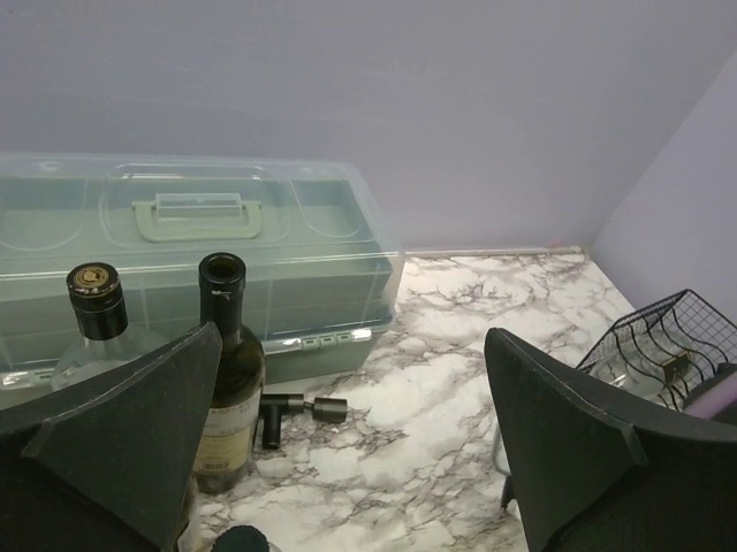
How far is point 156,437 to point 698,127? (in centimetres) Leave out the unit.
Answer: 97.3
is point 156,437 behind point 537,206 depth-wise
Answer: nope
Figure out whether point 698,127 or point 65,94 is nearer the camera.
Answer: point 65,94
